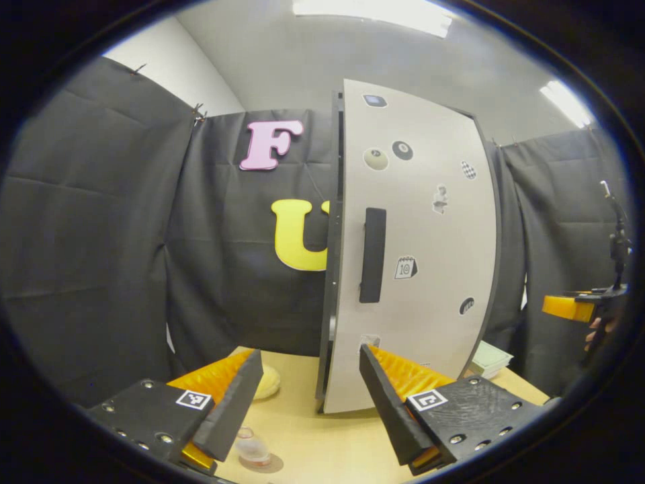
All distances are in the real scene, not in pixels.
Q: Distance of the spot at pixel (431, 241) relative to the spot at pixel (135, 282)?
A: 998 mm.
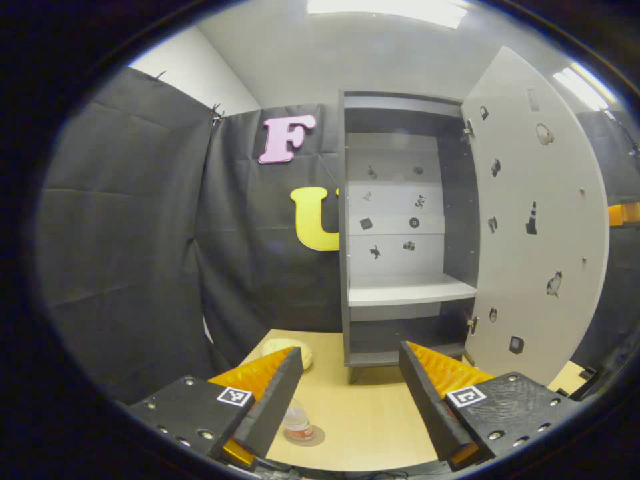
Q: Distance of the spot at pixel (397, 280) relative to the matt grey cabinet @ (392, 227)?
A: 225 mm.
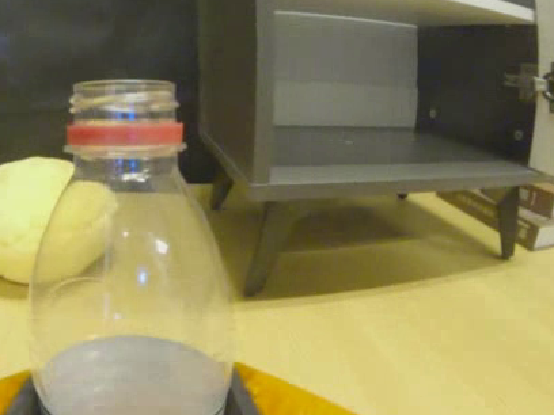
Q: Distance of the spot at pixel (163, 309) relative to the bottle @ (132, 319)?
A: 8 mm.
